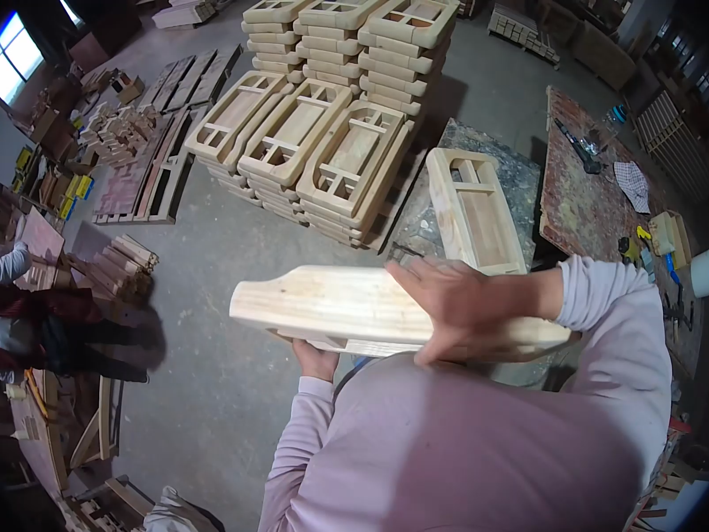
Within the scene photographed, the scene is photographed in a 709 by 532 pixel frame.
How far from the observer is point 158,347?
1.273 meters

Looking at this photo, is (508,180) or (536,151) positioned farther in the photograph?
(536,151)

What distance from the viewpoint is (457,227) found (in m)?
0.694

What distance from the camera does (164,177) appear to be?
4.687ft

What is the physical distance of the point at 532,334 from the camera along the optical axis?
0.284 m

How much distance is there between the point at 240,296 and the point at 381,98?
1.001 meters

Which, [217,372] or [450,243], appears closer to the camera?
[450,243]

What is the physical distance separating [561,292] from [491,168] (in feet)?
2.308

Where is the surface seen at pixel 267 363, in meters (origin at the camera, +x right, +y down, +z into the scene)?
(-0.445, 0.498, 1.281)

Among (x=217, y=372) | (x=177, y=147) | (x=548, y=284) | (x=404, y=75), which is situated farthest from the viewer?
(x=177, y=147)

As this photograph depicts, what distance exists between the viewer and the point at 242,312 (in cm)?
38.6

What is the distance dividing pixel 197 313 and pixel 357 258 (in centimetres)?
94.3

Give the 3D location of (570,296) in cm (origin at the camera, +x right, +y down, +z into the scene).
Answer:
(22.8, 3.4, 21.9)

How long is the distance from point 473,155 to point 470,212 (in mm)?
195

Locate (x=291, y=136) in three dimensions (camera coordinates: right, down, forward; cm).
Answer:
(-24.1, -49.9, 94.7)

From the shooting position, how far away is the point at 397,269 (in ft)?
1.118

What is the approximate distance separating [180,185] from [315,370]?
5.294ft

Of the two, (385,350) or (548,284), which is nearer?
(548,284)

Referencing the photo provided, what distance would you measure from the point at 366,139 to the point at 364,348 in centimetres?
82.3

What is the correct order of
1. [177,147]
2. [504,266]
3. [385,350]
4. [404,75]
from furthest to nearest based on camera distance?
[177,147]
[404,75]
[504,266]
[385,350]

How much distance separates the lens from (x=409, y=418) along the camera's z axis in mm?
253

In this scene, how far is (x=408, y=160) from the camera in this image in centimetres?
143.0

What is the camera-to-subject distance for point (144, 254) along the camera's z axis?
1360 mm
